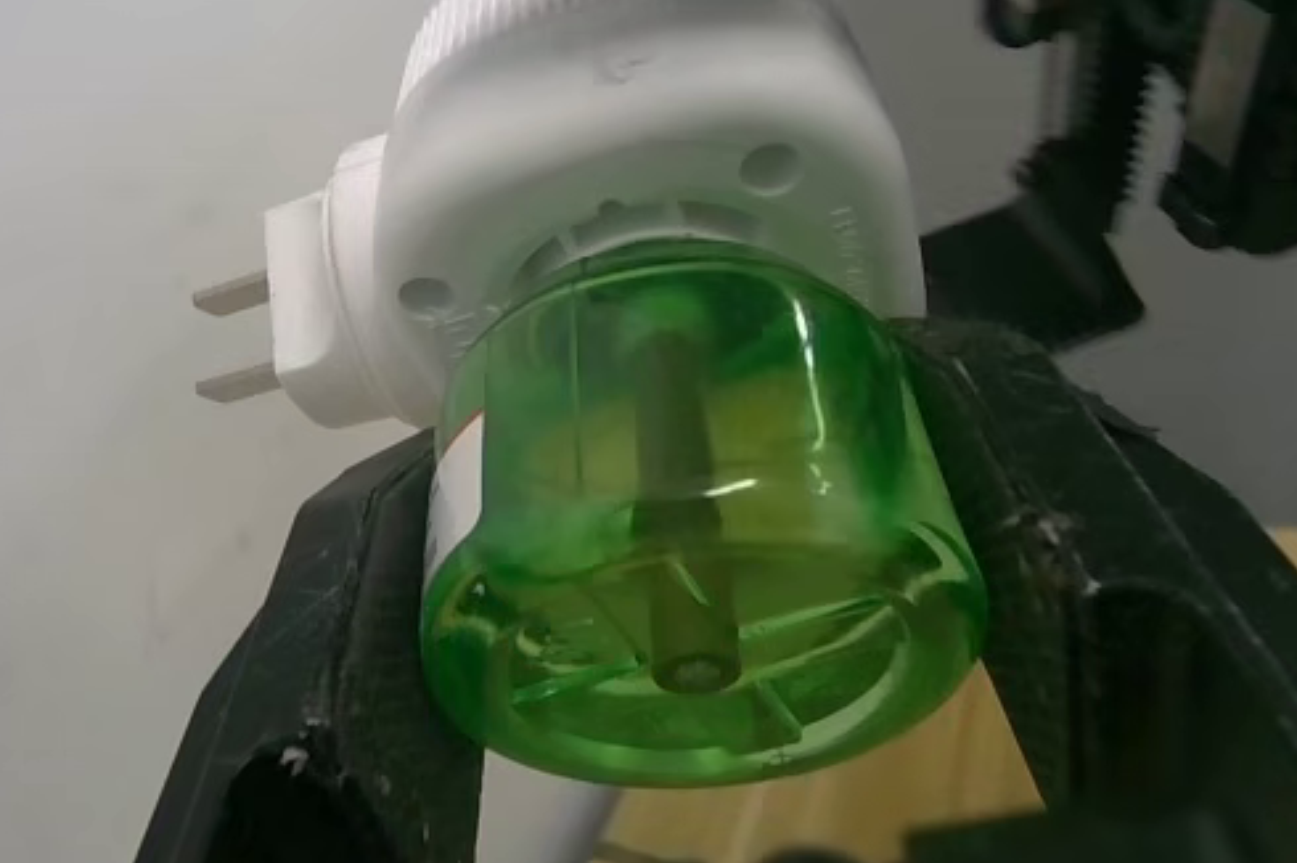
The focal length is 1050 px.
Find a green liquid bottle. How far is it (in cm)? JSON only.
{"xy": [702, 570], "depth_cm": 6.9}
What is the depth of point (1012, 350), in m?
0.083
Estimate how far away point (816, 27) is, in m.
0.093
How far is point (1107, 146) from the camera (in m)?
0.132
